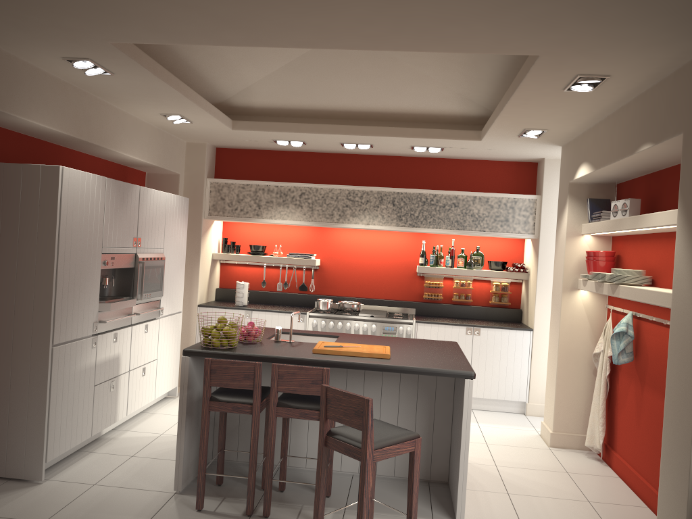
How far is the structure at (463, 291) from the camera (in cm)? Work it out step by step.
Edges: (462, 277), (462, 302)
Physical size ≈ 32.8 cm
Apparent size = 302 − 277 = 25 px
Focal length ≈ 600 px
Depth = focal length × physical size ÷ apparent size = 600 × 32.8 ÷ 25 = 787.2 cm
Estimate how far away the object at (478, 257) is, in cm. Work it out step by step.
Edges: (477, 245), (479, 269)
Physical size ≈ 30.7 cm
Apparent size = √((479 − 477)² + (269 − 245)²) = 24 px
Depth = focal length × physical size ÷ apparent size = 600 × 30.7 ÷ 24 = 767.5 cm
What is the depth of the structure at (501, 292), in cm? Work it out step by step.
Edges: (500, 279), (500, 305)
Physical size ≈ 33.6 cm
Apparent size = 305 − 279 = 26 px
Depth = focal length × physical size ÷ apparent size = 600 × 33.6 ÷ 26 = 775.4 cm
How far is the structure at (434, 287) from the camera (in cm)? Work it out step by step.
Edges: (433, 275), (433, 300)
Physical size ≈ 33.4 cm
Apparent size = 300 − 275 = 25 px
Depth = focal length × physical size ÷ apparent size = 600 × 33.4 ÷ 25 = 801.6 cm
